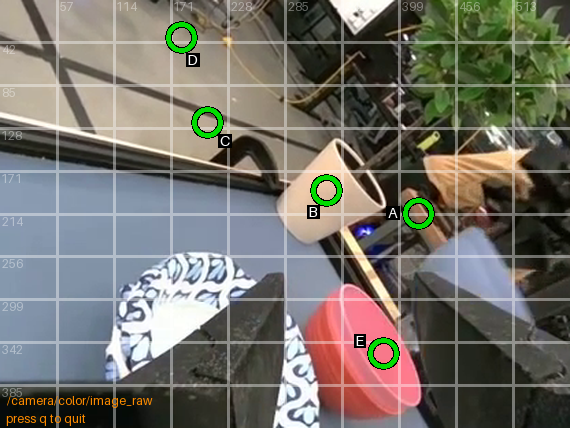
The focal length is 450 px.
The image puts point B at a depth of 0.7 metres.
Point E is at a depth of 0.5 metres.
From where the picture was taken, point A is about 1.9 metres away.
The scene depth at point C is 3.1 metres.
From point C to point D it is 1.1 metres.
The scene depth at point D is 3.7 metres.
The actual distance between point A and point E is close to 1.5 metres.
